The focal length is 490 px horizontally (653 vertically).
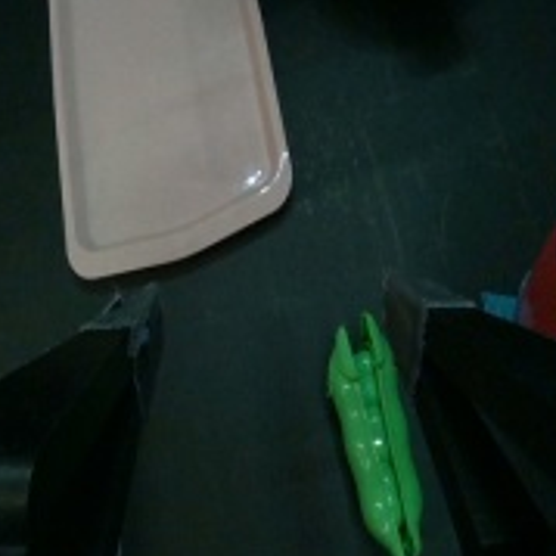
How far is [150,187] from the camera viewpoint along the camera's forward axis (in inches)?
11.80

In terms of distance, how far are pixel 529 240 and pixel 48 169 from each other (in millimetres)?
294

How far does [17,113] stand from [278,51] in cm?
18.5

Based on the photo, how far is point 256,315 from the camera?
0.900ft

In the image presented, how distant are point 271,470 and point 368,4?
228 millimetres

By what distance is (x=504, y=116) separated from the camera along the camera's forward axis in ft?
0.948

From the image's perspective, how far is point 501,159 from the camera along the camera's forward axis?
28.2 centimetres

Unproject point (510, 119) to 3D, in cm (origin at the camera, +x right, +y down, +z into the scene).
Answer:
(13.6, -7.0, 28.8)

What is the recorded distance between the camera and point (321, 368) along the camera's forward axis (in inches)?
10.38

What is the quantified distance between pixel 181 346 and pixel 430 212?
151 mm

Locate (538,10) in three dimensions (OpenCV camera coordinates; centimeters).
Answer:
(16.2, -12.5, 30.4)

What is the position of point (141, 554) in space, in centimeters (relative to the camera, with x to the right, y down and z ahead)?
(-7.0, 10.5, 24.9)

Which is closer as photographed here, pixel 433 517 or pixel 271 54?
pixel 433 517

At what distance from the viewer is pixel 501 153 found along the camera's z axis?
0.283 metres

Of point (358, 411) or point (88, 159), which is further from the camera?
point (88, 159)

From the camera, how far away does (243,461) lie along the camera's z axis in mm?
256

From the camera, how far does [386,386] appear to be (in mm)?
245

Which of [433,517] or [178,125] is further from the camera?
[178,125]

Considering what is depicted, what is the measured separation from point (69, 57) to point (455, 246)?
0.271 metres

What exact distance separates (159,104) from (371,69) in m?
0.137

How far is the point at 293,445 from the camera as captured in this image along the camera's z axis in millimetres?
255
